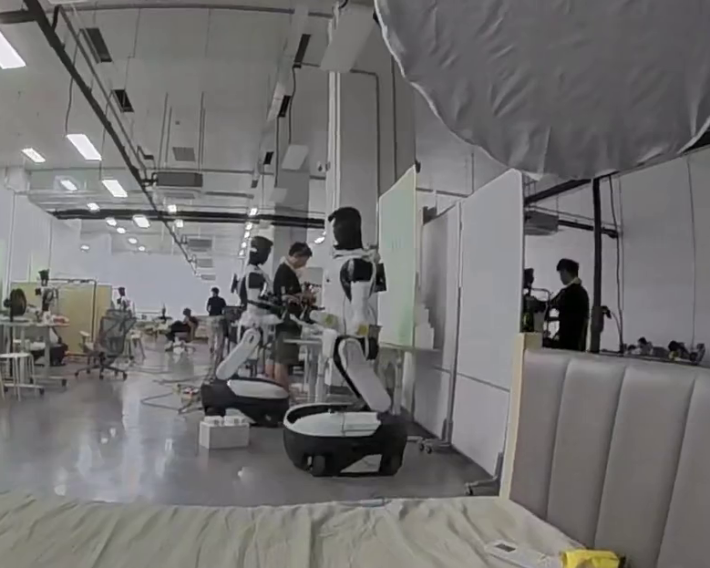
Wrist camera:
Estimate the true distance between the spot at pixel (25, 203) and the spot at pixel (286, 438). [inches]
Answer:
247.5in
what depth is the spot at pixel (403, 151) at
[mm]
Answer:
6607mm
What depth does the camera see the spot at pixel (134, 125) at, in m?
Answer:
7.629m
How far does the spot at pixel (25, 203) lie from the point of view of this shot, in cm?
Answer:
670.8cm
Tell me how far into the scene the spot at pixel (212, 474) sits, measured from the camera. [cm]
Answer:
269.3cm
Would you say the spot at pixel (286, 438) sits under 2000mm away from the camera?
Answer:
No
